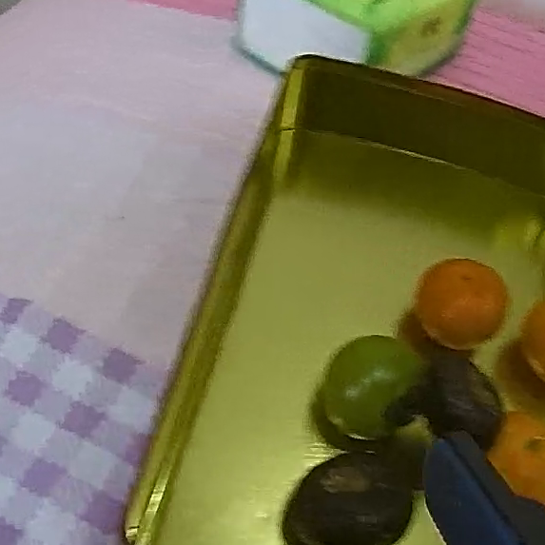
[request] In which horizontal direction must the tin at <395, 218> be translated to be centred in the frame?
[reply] Left.
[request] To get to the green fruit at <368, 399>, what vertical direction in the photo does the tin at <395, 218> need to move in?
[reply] Down.
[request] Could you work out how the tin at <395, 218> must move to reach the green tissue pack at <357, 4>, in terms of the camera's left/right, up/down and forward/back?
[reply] 0.011 m left, 0.115 m up, 0.008 m forward.
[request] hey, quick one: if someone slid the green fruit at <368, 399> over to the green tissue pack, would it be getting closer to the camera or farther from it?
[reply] Farther.
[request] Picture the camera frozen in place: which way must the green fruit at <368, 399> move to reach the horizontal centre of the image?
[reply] Left.
